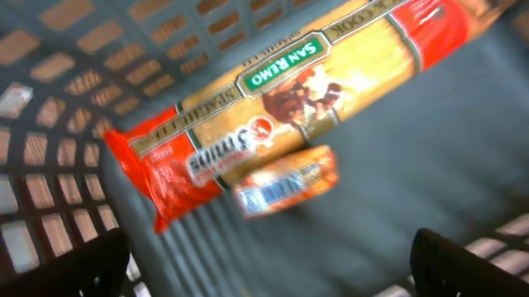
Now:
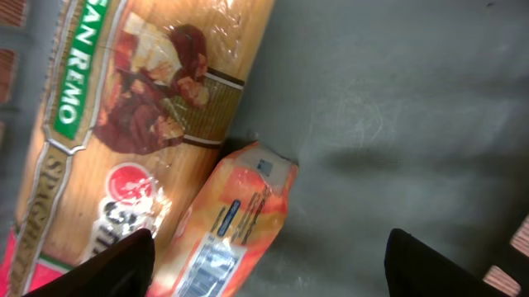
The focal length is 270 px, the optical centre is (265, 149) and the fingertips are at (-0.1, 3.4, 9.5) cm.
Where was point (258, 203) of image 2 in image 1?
[325, 172]
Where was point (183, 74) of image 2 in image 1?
[321, 101]
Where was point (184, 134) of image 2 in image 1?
[301, 126]
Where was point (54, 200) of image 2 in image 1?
[217, 110]
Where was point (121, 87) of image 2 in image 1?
[291, 87]
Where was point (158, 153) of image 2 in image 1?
[284, 124]
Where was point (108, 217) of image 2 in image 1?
[239, 135]
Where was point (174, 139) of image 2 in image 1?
[296, 124]
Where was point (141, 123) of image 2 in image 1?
[288, 107]
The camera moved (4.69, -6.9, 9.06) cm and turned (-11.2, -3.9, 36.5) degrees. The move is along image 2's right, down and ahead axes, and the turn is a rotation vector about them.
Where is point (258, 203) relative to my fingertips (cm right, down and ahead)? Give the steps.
In image 1: (325, 172)
Lens distortion: small
Corrected for the turn = (325, 172) rotated by (11.2, 3.9, -36.5) degrees = (330, 75)
Parallax in y = 75 - 203 = -128 px
Pixels from centre = 75 - 149 = -74 px
Depth = (focal length × move down - pixels from centre × move ahead) / parallax = (270 × (-6.9) - (-74) × 9.06) / (-128) = (-1863 - (-670.44)) / (-128) = -1192.56 / (-128) = 9.3 cm
Right of the camera = (x - centre x) × depth / focal length = (258 - 265) × 9.3 / 270 = -0.2 cm
Down from the camera = (y - centre y) × depth / focal length = (203 - 149) × 9.3 / 270 = 1.9 cm
From the fingertips = (right, down, depth) - fingertips = (-0.2, 1.9, 9.3) - (-0.1, 3.4, 9.5) = (-0.1, -1.5, -0.2) cm
Between the fingers? maybe
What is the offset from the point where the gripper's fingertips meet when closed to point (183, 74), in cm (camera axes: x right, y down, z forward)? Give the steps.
In image 1: (321, 101)
Lens distortion: small
Corrected for the turn = (321, 101) rotated by (11.2, 3.9, -36.5) degrees = (284, 14)
Parallax in x = 284 - 183 = 101 px
Pixels from centre = 284 - 265 = 19 px
Depth = (focal length × move right - pixels from centre × move ahead) / parallax = (270 × 4.69 - 19 × 9.06) / 101 = (1266.3 - 172.14) / 101 = 1094.16 / 101 = 10.8 cm
Right of the camera = (x - centre x) × depth / focal length = (183 - 265) × 10.8 / 270 = -3.3 cm
Down from the camera = (y - centre y) × depth / focal length = (74 - 149) × 10.8 / 270 = -3.0 cm
From the fingertips = (right, down, depth) - fingertips = (-3.3, -3.0, 10.8) - (-0.1, 3.4, 9.5) = (-3.2, -6.4, 1.3) cm
Between the fingers? no
